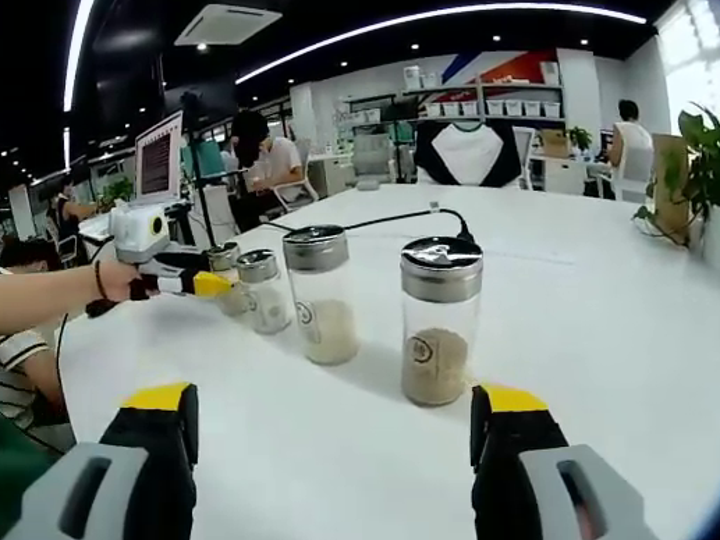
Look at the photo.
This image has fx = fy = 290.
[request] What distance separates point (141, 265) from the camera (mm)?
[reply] Its depth is about 301 mm.
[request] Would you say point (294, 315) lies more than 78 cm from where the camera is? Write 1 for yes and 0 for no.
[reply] 0
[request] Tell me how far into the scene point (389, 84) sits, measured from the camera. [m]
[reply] The depth is 4.704 m.
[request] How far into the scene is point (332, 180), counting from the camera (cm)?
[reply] Approximately 334.8 cm.
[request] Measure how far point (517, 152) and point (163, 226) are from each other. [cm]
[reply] It comes to 125.3 cm.
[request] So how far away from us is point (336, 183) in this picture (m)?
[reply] Its depth is about 3.374 m.
